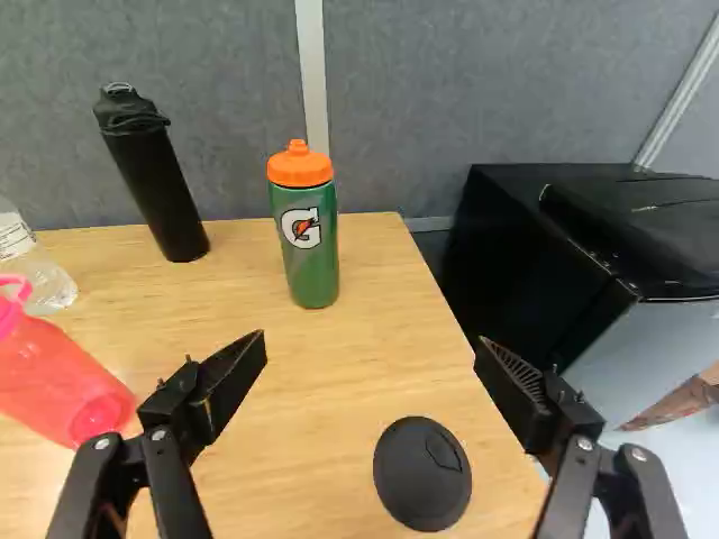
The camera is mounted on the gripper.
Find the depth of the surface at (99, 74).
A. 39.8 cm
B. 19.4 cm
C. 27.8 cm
A.
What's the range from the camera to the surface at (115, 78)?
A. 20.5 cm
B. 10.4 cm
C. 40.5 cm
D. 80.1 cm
C.
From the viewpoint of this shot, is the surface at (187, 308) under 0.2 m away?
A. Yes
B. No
B.
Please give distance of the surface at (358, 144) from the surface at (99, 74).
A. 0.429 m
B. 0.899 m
A.
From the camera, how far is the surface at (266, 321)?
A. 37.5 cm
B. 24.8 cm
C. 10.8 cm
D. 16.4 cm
A.
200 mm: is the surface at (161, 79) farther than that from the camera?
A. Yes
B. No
A.
